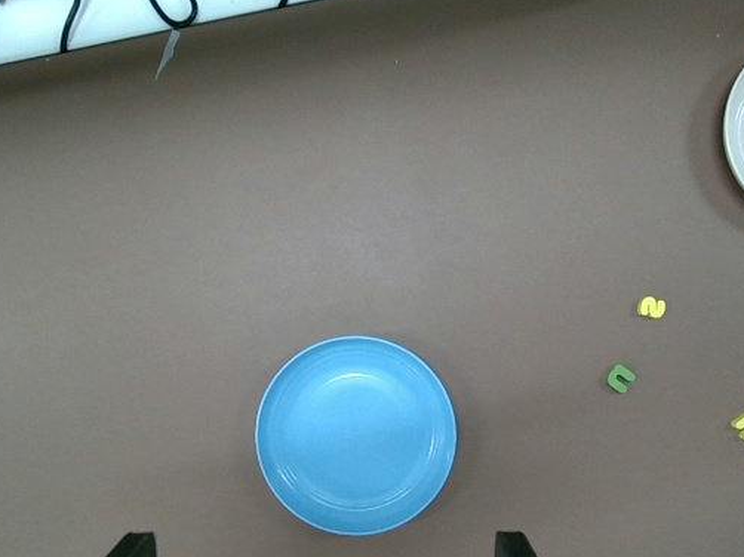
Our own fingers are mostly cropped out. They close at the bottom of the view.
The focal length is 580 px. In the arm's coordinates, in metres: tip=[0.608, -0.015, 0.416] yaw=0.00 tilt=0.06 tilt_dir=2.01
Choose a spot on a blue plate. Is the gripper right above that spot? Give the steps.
Blue plate: pixel (356, 434)
Where the gripper would land: (364, 374)
Offset right in the image ≈ -0.009 m
Offset up in the image ≈ -0.061 m
Image right, in the arm's axes = (cos(yaw), sin(yaw)) = (cos(0.00), sin(0.00)) = (1.000, 0.000)
Image up, in the arm's axes = (-sin(yaw), cos(yaw)) = (0.000, 1.000)
Move = offset right * image right + offset up * image up = -0.009 * (1.000, 0.000) + (-0.061) * (0.000, 1.000) = (-0.009, -0.061) m
Goal = tip + move = (0.608, -0.015) + (-0.009, -0.061) = (0.599, -0.076) m
Length of the move = sqrt((-0.009)^2 + (-0.061)^2) = 0.062 m
Lined up (within 0.02 m)? 0.062 >= 0.02, so no
